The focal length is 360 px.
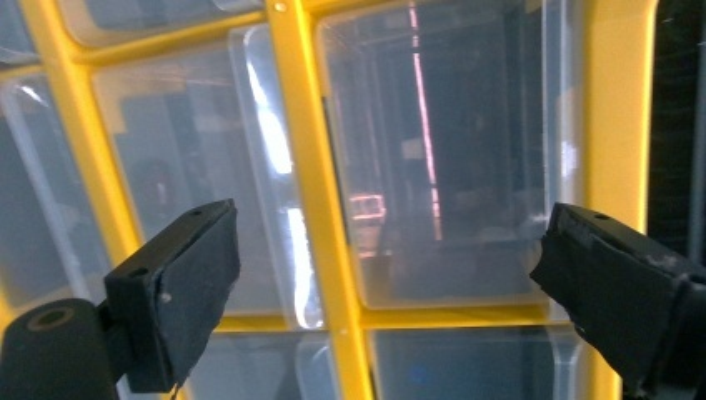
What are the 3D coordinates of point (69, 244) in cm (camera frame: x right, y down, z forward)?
(-12.3, 1.9, 15.6)

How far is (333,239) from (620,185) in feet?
0.316

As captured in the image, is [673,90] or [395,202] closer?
[395,202]

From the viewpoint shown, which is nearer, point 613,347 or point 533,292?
point 613,347

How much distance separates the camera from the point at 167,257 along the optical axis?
0.067 m

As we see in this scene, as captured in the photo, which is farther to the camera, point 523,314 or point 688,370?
point 523,314

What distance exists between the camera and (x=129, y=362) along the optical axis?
0.063 metres

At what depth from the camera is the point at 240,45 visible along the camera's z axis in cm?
12.1

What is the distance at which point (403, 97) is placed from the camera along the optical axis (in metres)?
0.127

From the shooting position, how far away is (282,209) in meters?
0.135

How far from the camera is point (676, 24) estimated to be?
62.16 inches

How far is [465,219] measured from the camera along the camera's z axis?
0.438ft

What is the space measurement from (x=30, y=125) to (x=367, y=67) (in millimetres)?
137

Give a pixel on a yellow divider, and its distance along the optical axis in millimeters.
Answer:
(322, 207), 136 millimeters

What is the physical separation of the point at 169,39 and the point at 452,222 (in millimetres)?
124

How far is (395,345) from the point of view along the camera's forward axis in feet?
0.498

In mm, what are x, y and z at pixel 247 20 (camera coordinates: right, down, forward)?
(-36, -61, 122)

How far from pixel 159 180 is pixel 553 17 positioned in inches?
6.12
